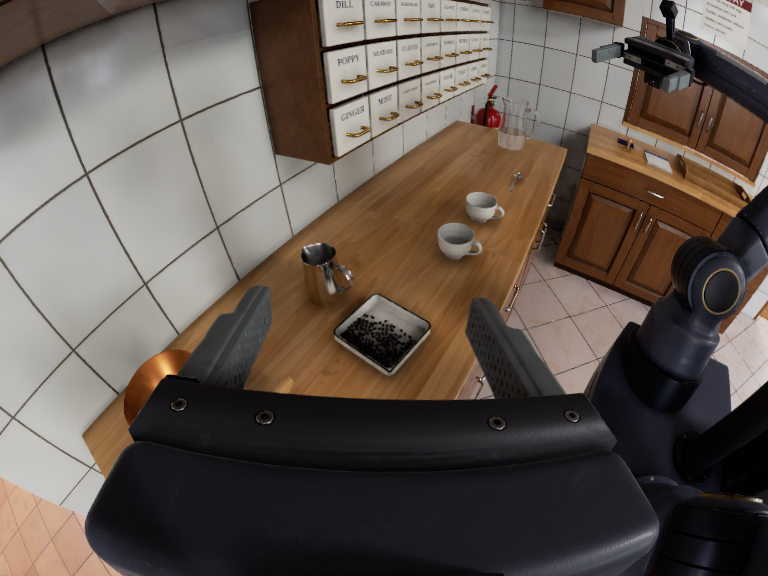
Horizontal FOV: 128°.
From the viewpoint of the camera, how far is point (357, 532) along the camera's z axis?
0.044 meters

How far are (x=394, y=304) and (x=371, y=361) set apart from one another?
5.36 inches

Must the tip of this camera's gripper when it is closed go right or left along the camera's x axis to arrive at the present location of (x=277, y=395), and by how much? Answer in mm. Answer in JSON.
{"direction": "left", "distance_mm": 18}

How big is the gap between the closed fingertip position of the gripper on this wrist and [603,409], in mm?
443

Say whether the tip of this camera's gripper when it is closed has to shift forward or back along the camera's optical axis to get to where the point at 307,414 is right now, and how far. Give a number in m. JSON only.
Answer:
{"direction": "back", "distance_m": 0.095}

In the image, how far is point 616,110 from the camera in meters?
1.533

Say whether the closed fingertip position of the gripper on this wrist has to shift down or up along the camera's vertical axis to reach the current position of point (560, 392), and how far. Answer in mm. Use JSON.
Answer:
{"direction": "down", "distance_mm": 23}

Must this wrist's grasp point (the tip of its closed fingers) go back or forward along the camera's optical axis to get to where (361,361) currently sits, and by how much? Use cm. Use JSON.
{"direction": "forward", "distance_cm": 45.9}

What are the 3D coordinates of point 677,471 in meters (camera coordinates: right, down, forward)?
(0.423, 0.264, 0.317)

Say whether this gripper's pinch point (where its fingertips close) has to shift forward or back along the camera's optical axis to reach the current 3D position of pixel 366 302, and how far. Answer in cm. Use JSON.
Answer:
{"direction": "forward", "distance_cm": 52.8}

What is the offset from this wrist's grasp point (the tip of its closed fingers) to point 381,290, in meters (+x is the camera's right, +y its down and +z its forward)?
(0.001, -0.005, 0.585)

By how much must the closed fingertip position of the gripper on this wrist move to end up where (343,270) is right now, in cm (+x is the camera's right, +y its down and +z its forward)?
(-7.1, -4.4, 49.1)

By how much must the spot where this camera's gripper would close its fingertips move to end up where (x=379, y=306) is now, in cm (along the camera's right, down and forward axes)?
(-0.3, 2.7, 54.8)

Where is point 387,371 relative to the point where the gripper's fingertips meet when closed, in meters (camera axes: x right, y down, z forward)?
(0.012, 0.132, 0.413)

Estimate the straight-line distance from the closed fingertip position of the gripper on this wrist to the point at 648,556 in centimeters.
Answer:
35.4

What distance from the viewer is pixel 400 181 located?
3.592ft

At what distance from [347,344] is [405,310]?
0.134 metres

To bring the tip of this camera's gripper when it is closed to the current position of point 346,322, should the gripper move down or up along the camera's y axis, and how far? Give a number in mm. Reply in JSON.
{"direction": "down", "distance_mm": 56}

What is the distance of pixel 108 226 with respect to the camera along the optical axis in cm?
45.6

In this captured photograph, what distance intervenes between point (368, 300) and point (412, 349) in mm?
143
